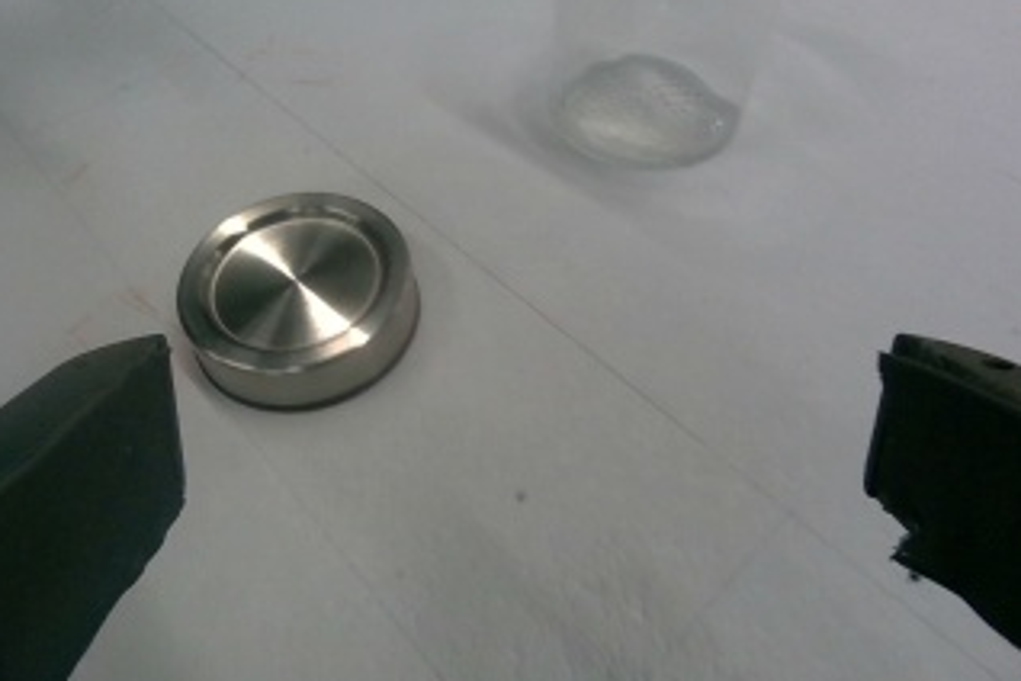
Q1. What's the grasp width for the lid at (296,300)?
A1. 6.6 cm

